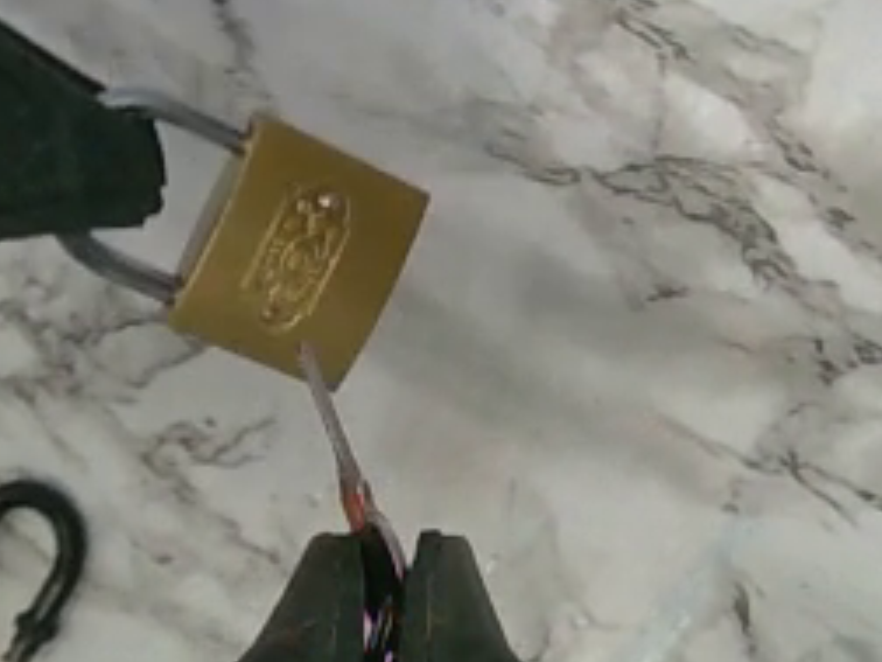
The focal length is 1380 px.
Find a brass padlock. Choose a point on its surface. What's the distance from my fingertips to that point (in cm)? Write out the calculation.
Where the fingertips would meet: at (401, 571), depth ~ 14.9 cm
Brass padlock: at (302, 239), depth ~ 21.8 cm
Forward = object depth - fingertip depth = 21.8 - 14.9 = 6.9 cm
Right of the fingertips ~ -1.8 cm
Down from the fingertips ~ -4.3 cm
Total distance = sqrt(forward**2 + right**2 + down**2) = sqrt(6.9**2 + (-1.8)**2 + (-4.3)**2) = 8.3 cm
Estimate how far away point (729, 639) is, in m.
0.27
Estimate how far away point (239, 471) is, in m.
0.31
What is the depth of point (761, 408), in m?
0.27
